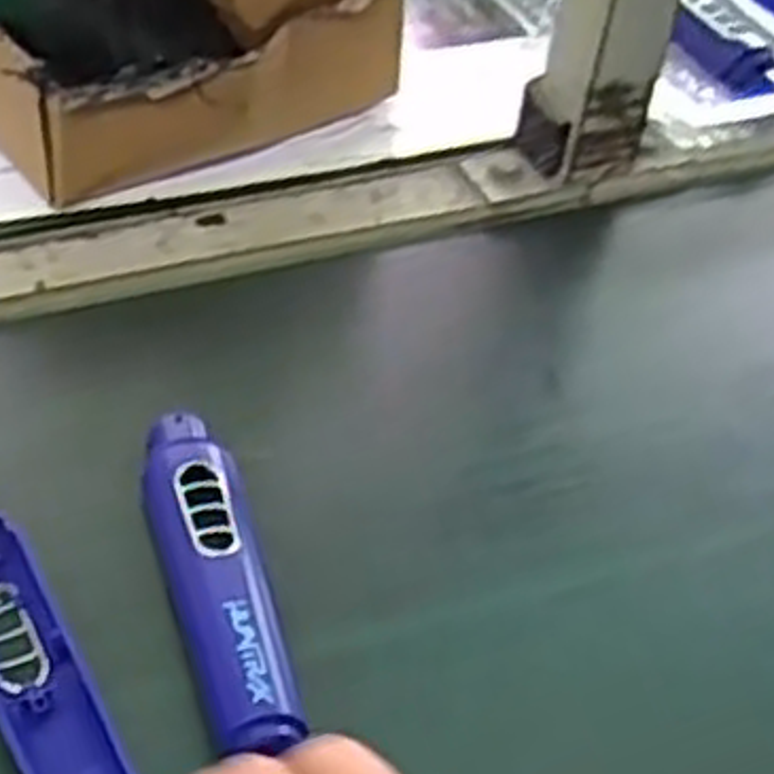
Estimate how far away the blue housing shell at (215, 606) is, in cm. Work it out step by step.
Endpoints: (167, 415), (268, 755)
Real span: about 13.4 cm
Span in pixels = sqrt((268 - 167)^2 + (755 - 415)^2) = 355 px
Focal length: about 1410 px
Distance = focal length * real span / span in pixels = 1410 * 13.4 / 355 = 53.2 cm
